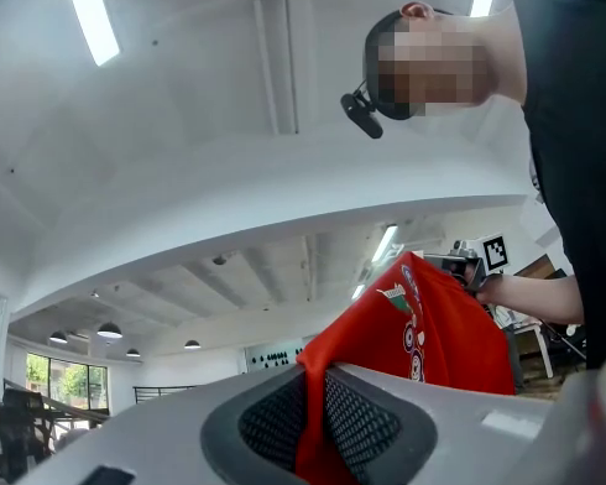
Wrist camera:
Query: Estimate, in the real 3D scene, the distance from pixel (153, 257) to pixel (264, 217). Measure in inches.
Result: 37.2
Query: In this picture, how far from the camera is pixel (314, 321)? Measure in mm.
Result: 6516
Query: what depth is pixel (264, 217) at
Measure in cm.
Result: 136.3
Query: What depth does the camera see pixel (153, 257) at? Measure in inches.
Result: 50.7
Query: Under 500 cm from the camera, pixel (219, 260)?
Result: yes
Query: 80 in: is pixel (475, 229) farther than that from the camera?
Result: yes
